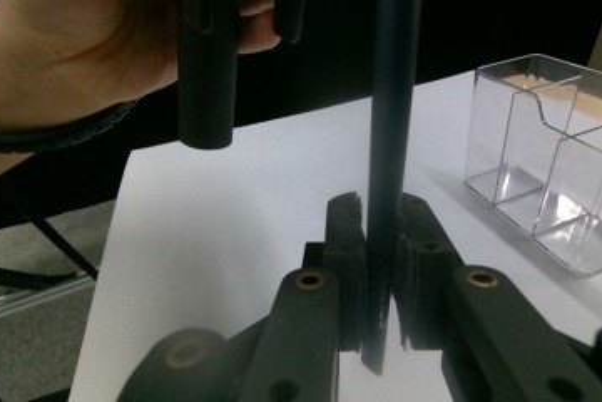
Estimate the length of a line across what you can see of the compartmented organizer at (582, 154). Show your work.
True size ~ 12.1 cm
Edges: (548, 251), (599, 72)
Apparent size = sqrt((599 - 548)**2 + (251 - 72)**2) = 186 px
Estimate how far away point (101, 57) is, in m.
0.15
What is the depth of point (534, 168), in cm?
23.6
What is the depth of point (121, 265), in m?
0.28
